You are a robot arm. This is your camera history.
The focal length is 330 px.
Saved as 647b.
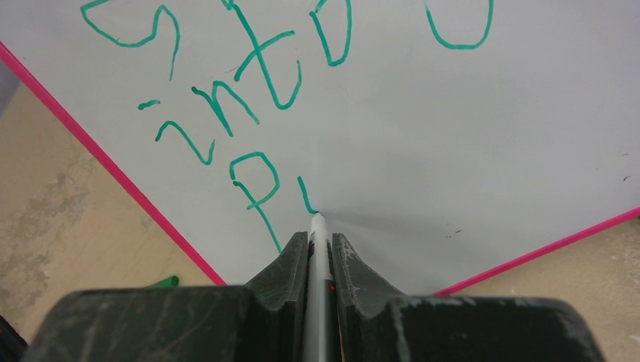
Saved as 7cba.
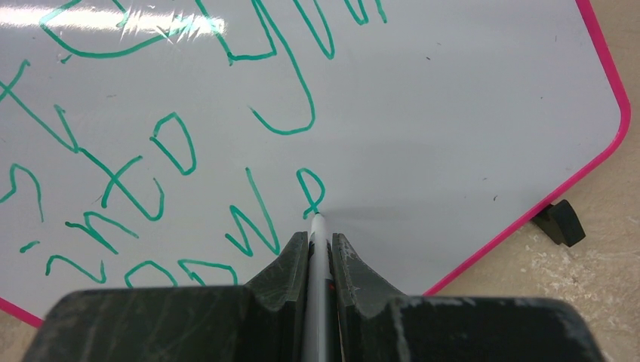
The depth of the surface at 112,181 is 16.3 cm.
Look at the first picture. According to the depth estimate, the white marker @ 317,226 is 15.8 cm from the camera.
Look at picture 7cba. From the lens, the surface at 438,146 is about 18.1 cm away.
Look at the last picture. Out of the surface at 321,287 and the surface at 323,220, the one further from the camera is the surface at 323,220.
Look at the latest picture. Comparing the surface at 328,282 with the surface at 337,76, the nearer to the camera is the surface at 328,282.
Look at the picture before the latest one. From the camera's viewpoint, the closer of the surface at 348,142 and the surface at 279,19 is the surface at 279,19.
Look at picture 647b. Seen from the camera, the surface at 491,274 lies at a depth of 22.1 cm.
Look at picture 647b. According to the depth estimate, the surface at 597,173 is 18.7 cm from the camera.
